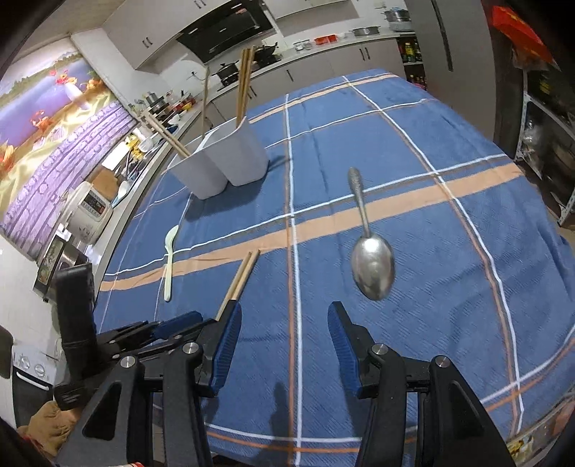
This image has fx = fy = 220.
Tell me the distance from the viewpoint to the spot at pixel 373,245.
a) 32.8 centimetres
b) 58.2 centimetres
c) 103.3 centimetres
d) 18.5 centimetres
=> d
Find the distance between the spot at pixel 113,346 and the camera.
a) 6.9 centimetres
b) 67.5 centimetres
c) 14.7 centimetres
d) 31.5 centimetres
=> c
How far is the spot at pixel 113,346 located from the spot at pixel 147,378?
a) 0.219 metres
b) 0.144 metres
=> b
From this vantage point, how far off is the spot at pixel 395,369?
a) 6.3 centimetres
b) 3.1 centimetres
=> a
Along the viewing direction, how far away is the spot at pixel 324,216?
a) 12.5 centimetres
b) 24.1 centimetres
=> b
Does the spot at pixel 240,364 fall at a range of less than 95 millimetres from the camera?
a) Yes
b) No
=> b
